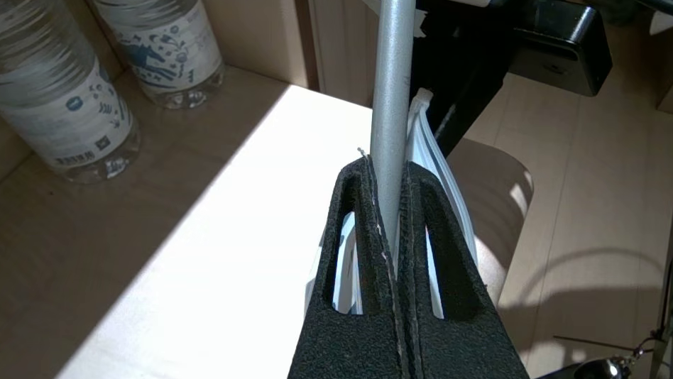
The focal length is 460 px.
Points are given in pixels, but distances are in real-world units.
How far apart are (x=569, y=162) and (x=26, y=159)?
3.900ft

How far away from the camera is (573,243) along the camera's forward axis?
105.6 cm

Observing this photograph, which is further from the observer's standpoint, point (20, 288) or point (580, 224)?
point (580, 224)

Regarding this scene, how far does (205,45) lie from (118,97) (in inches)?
2.90

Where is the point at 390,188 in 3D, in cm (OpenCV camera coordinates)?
(1.4, 0.0, 11.8)

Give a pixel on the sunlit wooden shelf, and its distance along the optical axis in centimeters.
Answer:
(189, 270), 29.4 centimeters

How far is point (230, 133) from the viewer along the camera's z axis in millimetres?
360

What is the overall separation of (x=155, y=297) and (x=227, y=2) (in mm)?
219

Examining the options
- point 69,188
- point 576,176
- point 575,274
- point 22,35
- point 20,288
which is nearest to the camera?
point 22,35

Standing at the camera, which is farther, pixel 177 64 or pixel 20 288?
pixel 177 64

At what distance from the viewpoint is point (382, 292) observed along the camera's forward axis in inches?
3.58

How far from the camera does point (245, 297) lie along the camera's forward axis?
0.925 feet

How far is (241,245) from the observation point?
0.993 feet

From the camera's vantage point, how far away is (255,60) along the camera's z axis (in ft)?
1.271

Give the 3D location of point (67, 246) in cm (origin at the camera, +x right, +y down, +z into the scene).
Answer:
(-17.8, 3.8, 30.8)

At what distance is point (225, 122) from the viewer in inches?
14.45

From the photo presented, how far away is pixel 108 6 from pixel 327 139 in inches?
6.72

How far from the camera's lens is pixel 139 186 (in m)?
0.335
